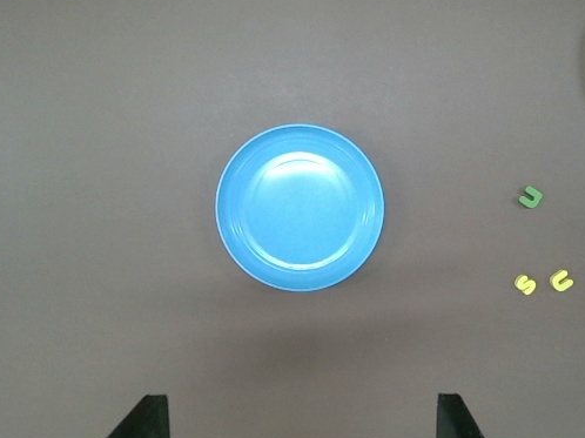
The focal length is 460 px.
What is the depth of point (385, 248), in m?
0.570
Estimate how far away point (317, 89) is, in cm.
54.5
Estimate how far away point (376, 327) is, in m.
0.580
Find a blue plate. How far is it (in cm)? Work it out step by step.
Location: (298, 191)
Endpoints: (216, 207), (383, 207)
Apparent size = 383 - 216 = 167 px
Actual size ≈ 19.7 cm
Depth = focal length * actual size / apparent size = 460 * 19.7 / 167 = 54.3 cm
